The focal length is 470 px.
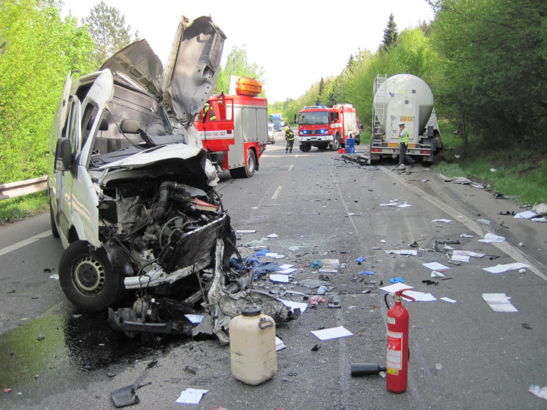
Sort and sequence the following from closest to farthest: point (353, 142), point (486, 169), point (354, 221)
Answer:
point (354, 221) → point (486, 169) → point (353, 142)

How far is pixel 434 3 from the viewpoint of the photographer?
661 inches

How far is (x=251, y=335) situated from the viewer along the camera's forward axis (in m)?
3.44

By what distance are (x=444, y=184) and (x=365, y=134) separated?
39240 millimetres

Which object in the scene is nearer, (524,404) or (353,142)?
(524,404)

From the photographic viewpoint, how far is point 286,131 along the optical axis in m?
32.8

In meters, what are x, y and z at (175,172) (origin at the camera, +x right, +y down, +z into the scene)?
(-1.13, -0.37, 5.50)

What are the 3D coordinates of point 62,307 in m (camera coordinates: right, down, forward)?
(-2.33, 1.13, 5.23)

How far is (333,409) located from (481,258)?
4.27 meters

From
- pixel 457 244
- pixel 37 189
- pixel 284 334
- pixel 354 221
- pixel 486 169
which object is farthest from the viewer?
pixel 486 169

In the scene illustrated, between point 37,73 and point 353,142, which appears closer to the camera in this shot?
point 37,73

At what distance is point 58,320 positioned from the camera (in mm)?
4902

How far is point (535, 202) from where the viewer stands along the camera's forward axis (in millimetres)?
10180

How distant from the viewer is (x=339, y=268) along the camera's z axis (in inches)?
250

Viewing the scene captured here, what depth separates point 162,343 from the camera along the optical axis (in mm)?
4305

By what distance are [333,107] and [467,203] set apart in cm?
2511

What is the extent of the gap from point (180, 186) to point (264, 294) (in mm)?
1495

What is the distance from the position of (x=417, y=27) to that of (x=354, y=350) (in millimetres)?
55813

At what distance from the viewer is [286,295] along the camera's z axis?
5.37 meters

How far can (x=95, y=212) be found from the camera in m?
4.62

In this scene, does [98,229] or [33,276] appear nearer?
[98,229]

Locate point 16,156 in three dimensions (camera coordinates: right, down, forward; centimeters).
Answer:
(-661, -126, 1216)

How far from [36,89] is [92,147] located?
27.0 ft
